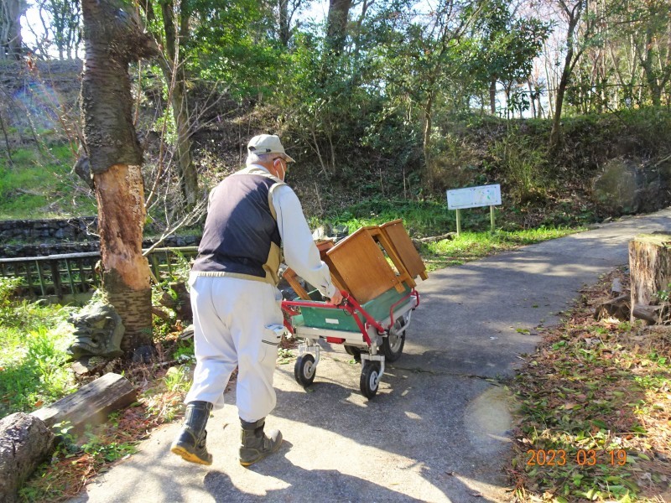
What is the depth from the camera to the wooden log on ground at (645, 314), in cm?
440.6
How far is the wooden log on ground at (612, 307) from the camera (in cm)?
495.3
